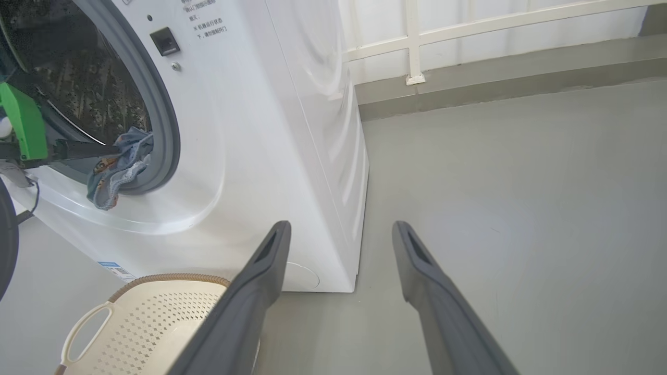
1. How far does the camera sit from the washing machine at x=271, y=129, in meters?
Around 0.248 m
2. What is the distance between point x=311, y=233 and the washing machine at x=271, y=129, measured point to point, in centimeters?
Around 15.6 cm
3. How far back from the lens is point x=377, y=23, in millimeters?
Around 867 mm
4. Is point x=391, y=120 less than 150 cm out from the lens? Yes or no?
Yes
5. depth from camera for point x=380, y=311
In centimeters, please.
Around 42.4 cm
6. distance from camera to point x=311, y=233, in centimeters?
Around 34.5 cm
